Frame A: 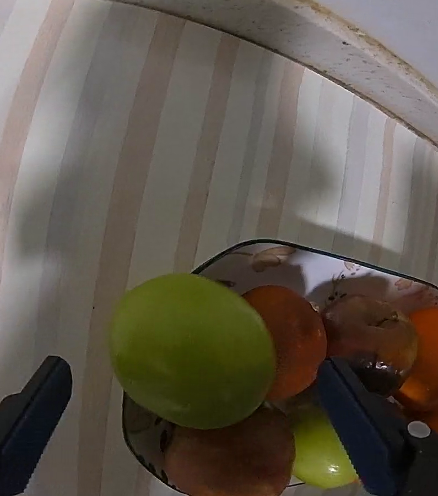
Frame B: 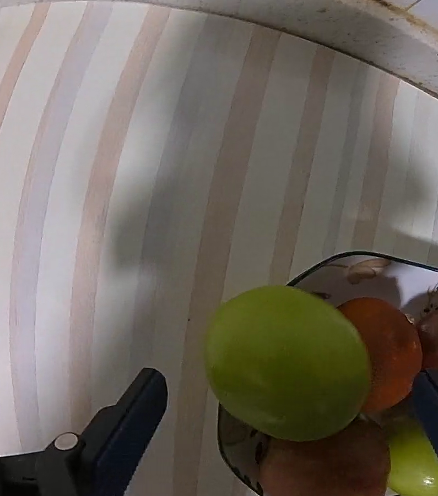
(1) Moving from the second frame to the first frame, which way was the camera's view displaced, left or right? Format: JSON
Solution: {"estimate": "right"}
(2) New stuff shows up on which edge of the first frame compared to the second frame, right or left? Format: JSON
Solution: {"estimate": "right"}
